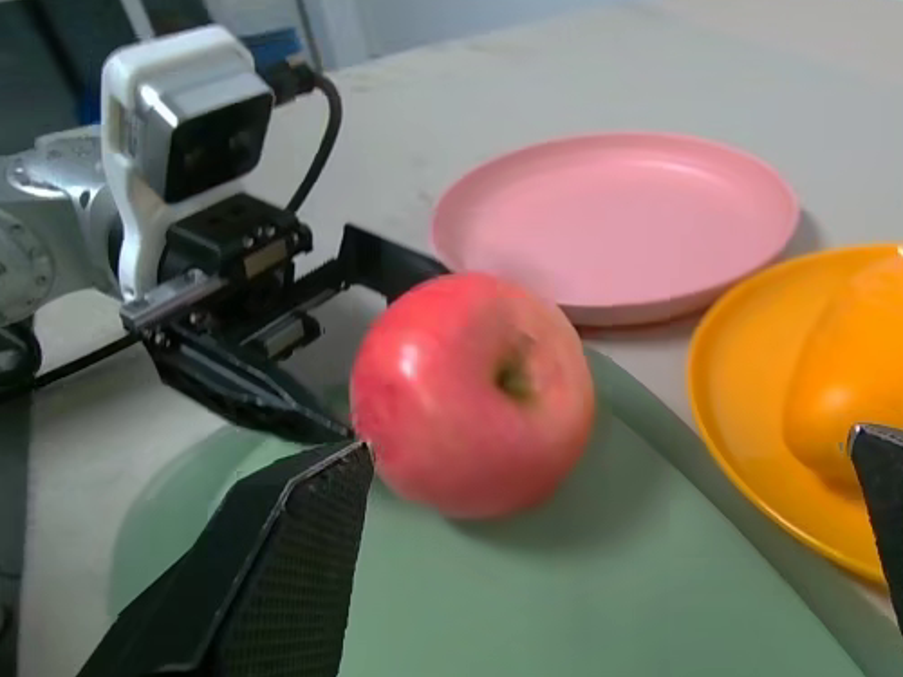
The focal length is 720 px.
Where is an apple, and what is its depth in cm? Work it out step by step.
Position in the image: (472, 387)
Edge pixels: (472, 273), (472, 517)
Span in the image = 517 − 273 = 244 px
Actual span ≈ 7.9 cm
Depth = focal length × actual span ÷ span in the image = 720 × 7.9 ÷ 244 = 23.3 cm
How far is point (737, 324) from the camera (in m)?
0.303
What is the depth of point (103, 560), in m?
0.253
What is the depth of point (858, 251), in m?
0.327
